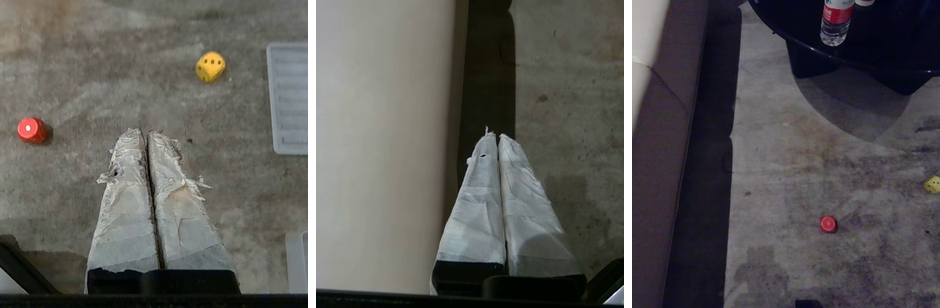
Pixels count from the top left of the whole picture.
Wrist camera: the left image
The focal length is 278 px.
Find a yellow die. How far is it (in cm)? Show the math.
Pixel: (211, 66)
Endpoints: (201, 57), (219, 76)
Span in pixels = sqrt((219 - 201)^2 + (76 - 57)^2) = 26 px
Real span: about 6.0 cm
Depth = focal length * real span / span in pixels = 278 * 6.0 / 26 = 64.2 cm
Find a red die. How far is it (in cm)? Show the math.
Pixel: (32, 130)
Endpoints: (17, 129), (47, 132)
Span in pixels = sqrt((47 - 17)^2 + (132 - 129)^2) = 30 px
Real span: about 6.7 cm
Depth = focal length * real span / span in pixels = 278 * 6.7 / 30 = 62.1 cm
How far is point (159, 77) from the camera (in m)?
0.678
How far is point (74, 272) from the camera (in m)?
0.610
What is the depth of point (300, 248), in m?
0.555
